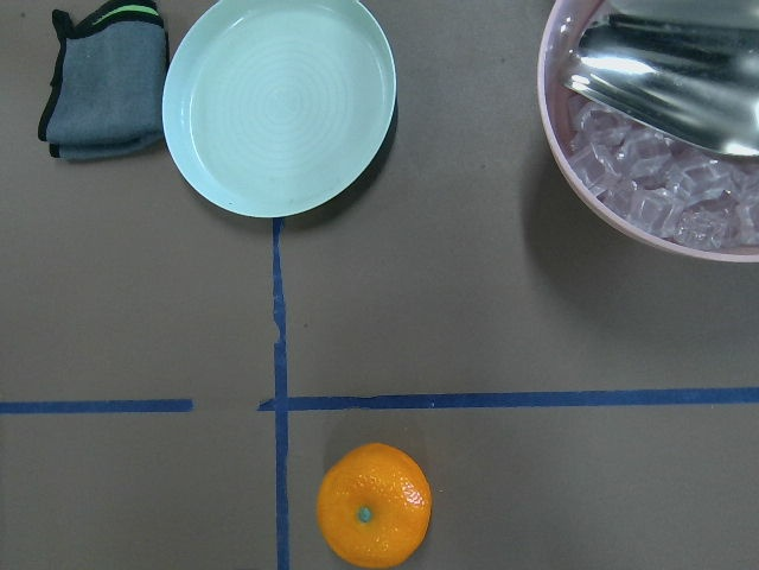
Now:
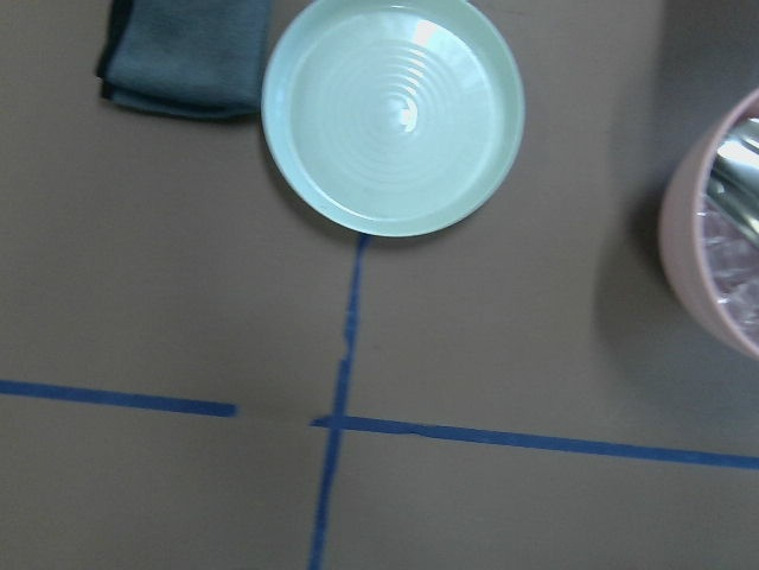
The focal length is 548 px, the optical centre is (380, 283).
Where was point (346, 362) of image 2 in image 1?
[281, 345]
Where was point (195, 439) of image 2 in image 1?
[163, 436]
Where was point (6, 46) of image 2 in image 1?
out of view
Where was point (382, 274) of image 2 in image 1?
[300, 255]
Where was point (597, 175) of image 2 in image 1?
[502, 102]
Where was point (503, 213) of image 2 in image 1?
[408, 167]
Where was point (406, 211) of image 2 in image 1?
[309, 189]
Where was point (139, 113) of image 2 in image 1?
[84, 164]
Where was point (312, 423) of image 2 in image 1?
[260, 408]
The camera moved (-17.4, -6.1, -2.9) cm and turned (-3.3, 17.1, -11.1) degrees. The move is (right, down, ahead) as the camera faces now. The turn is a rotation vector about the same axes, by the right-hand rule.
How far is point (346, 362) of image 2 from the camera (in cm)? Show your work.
In image 1: (281, 345)
Lens distortion: small
Corrected for the turn = (281, 345) rotated by (3.3, -17.1, 11.1) degrees = (90, 279)
Shift in x = 90 - 346 = -256 px
Pixels from centre = 90 - 380 = -290 px
Depth = (focal length * move right - pixels from centre * move ahead) / shift = (548 * (-17.4) - (-290) * (-2.9)) / (-256) = (-9535.2 - 841) / (-256) = -10376.2 / (-256) = 40.5 cm
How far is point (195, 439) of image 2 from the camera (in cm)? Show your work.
In image 1: (163, 436)
Lens distortion: small
Corrected for the turn = (163, 436) rotated by (3.3, -17.1, 11.1) degrees = (-83, 359)
Shift in x = -83 - 195 = -278 px
Pixels from centre = -83 - 380 = -463 px
Depth = (focal length * move right - pixels from centre * move ahead) / shift = (548 * (-17.4) - (-463) * (-2.9)) / (-278) = (-9535.2 - 1342.7) / (-278) = -10877.9 / (-278) = 39.1 cm
